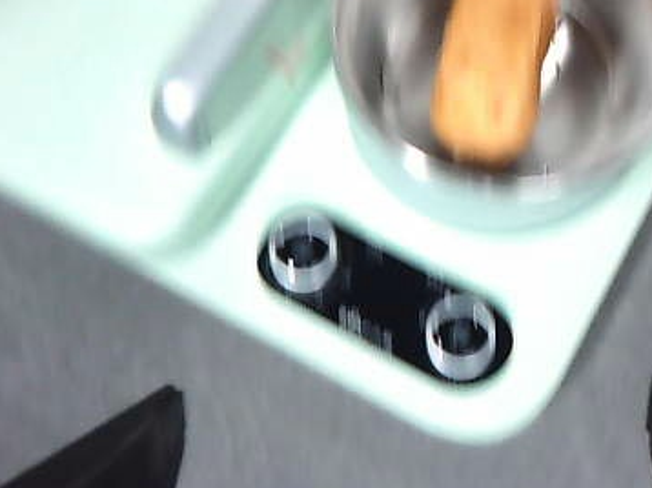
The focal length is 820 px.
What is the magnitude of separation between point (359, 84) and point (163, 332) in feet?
0.644

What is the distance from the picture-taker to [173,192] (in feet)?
1.293

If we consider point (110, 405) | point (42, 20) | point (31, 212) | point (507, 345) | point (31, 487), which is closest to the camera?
point (31, 487)

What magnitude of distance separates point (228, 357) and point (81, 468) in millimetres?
364

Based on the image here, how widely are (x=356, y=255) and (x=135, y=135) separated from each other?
12.0cm

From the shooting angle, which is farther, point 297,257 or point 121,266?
point 121,266

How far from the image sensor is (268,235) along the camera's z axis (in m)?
0.414

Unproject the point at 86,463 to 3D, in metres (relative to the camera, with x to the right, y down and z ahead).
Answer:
(-0.028, 0.026, 0.101)

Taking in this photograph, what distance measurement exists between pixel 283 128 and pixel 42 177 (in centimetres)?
11.7

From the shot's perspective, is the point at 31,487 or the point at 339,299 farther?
the point at 339,299

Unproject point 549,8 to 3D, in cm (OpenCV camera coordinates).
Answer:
(9.6, -10.2, 34.4)

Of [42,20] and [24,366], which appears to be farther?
[24,366]

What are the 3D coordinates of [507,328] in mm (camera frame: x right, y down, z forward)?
(87, 41, 392)

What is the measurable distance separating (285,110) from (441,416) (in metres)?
0.171

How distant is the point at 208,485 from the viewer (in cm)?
44.5

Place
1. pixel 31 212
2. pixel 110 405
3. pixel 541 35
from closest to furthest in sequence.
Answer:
pixel 541 35 < pixel 110 405 < pixel 31 212

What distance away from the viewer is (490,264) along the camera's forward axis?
1.318 feet

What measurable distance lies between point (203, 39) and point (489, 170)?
0.139m

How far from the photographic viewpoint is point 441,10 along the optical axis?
37.3cm

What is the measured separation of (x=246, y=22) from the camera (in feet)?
1.220

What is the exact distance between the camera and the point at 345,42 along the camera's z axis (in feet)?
1.121

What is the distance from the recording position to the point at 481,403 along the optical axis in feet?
1.268

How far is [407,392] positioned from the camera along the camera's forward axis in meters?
0.394
